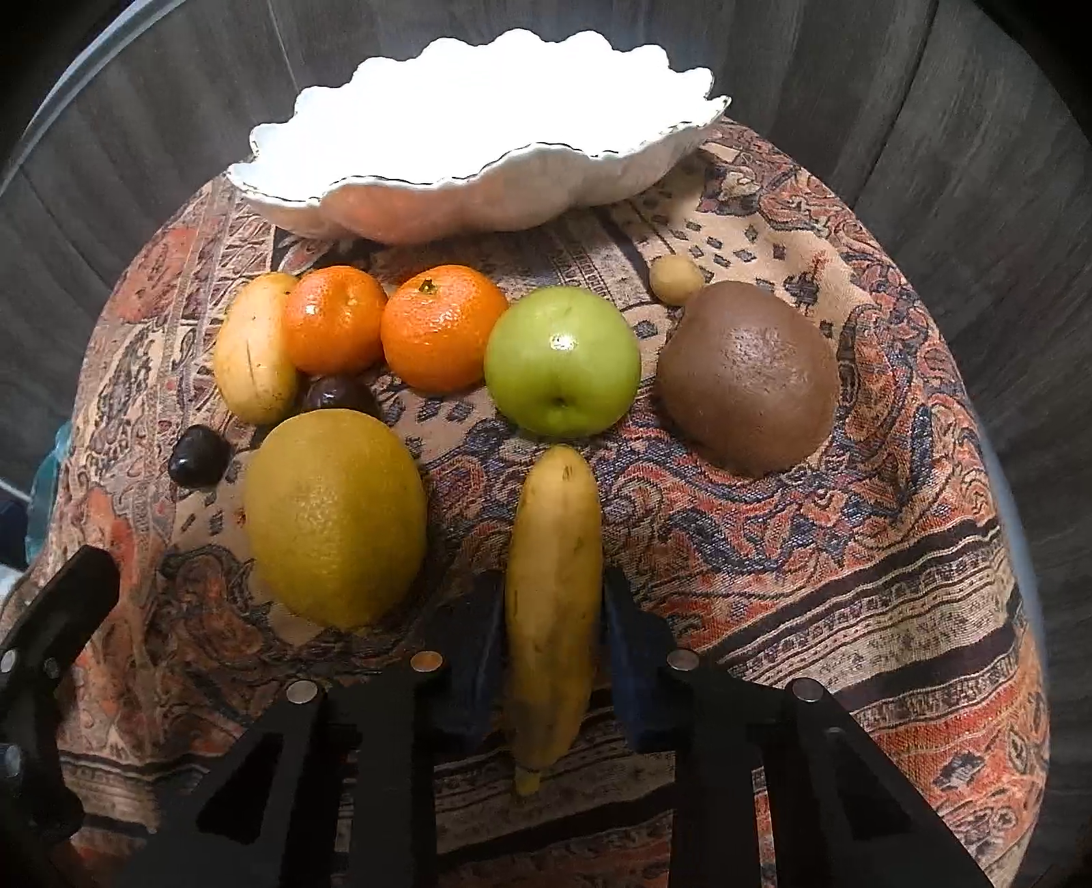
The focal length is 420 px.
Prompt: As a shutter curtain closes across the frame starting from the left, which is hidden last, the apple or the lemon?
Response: the apple

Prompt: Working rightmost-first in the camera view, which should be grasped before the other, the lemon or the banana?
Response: the banana

